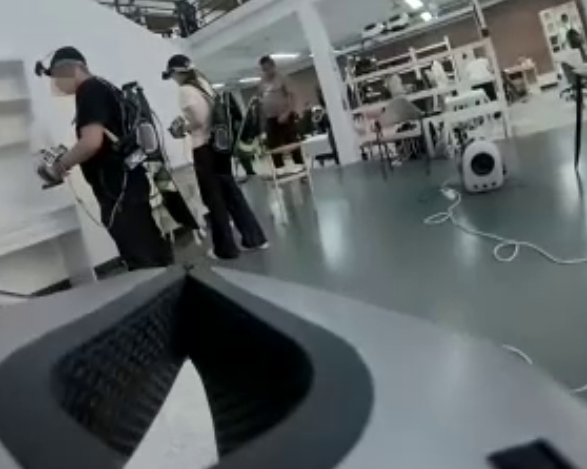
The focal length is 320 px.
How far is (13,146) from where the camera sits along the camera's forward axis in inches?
61.86

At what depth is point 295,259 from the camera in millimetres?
2347

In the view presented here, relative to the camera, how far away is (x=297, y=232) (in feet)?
9.30

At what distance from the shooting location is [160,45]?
8.887 feet

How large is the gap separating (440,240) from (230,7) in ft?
17.62

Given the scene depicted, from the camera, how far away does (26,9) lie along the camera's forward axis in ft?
4.76

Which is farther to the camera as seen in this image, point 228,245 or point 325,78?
point 325,78

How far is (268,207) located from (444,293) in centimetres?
241.0

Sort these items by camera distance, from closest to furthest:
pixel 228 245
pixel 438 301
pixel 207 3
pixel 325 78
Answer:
1. pixel 438 301
2. pixel 228 245
3. pixel 325 78
4. pixel 207 3

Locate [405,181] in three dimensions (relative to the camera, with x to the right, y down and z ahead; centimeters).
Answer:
(113.0, -48.0, 329.5)

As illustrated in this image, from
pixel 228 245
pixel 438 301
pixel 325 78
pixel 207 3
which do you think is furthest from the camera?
pixel 207 3

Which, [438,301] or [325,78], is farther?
[325,78]

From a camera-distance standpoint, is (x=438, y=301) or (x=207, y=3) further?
(x=207, y=3)

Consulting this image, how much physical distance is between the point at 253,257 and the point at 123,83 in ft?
6.38

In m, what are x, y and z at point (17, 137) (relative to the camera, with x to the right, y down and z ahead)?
(-1.850, -0.539, 1.561)

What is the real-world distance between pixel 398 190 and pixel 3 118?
11.121ft

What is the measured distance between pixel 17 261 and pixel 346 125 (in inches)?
161.28

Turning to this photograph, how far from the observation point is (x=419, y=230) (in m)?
2.27

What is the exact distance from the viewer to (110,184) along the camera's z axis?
4.234 feet

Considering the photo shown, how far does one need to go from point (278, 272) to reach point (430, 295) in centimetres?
95.9

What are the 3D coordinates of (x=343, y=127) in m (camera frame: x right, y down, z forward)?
(0.747, -1.433, 4.362)

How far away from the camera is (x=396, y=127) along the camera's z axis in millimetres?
3826

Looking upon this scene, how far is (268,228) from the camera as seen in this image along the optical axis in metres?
3.07
